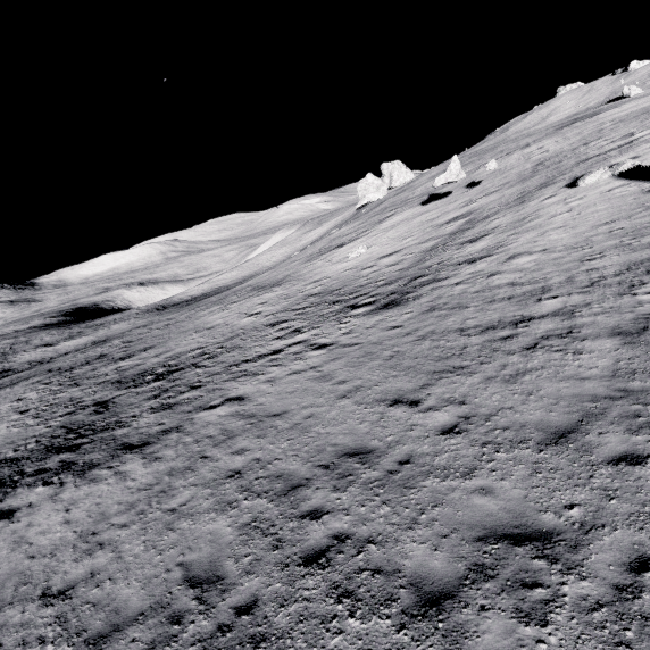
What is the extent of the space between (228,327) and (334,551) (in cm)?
2365

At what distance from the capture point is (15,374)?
45.6 metres

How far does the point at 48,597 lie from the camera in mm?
7738

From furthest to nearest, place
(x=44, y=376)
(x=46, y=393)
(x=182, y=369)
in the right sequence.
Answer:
1. (x=44, y=376)
2. (x=46, y=393)
3. (x=182, y=369)

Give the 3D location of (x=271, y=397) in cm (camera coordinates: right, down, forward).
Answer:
(-206, 279, 1386)

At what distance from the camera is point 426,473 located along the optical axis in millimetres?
7449

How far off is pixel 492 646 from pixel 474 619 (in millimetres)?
348

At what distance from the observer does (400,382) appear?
1140 centimetres

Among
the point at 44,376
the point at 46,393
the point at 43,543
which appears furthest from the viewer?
the point at 44,376

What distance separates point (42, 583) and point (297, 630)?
22.5 ft

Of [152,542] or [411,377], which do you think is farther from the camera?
[411,377]

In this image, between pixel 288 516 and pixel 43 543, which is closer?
pixel 288 516

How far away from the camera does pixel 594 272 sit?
13.2 meters

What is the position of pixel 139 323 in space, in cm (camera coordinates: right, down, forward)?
(-2965, -14, 5840)

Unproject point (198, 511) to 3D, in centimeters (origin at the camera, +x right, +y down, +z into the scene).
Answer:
(-312, 462, 883)

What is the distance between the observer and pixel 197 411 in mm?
14929

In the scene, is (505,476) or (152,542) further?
(152,542)

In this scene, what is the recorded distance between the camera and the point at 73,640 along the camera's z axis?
649 centimetres

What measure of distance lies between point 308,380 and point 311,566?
26.6 ft

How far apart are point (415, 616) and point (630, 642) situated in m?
2.45

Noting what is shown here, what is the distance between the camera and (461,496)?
6602 mm

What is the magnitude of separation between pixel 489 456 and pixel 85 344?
6056cm

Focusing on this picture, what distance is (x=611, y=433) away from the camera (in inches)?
264
